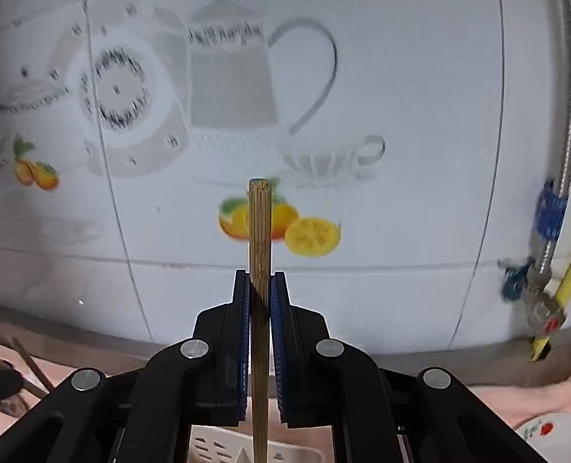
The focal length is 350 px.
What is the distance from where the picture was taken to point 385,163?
253 millimetres

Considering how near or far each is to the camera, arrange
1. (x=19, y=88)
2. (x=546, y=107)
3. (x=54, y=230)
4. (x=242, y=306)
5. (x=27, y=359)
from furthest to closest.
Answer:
1. (x=54, y=230)
2. (x=19, y=88)
3. (x=546, y=107)
4. (x=27, y=359)
5. (x=242, y=306)

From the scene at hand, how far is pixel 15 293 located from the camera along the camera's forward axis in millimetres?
368

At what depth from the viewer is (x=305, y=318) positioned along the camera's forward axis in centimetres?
9.7

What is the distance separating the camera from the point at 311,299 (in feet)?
1.04

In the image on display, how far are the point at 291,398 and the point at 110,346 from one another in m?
0.36

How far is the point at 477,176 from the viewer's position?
0.824 feet

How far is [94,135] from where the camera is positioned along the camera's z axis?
0.26m

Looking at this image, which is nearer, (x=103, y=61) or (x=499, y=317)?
(x=103, y=61)

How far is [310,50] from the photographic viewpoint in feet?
0.72

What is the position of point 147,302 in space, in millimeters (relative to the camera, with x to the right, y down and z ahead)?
(-141, 77, 339)

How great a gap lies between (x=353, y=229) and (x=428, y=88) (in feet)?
0.41

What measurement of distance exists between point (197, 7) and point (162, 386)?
0.794 ft

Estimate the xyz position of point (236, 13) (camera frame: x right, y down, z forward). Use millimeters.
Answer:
(-32, -152, 209)

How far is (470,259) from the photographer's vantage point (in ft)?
0.94

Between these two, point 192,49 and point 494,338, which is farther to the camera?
point 494,338

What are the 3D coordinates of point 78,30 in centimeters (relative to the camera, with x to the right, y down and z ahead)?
(-16.8, -16.2, 21.4)

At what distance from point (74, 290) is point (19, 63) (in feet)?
0.84

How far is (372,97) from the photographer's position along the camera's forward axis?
23.1 centimetres

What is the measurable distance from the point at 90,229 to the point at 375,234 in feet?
0.86

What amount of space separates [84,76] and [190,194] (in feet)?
0.45

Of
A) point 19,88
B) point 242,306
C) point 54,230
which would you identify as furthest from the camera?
point 54,230

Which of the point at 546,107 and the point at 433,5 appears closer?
the point at 433,5
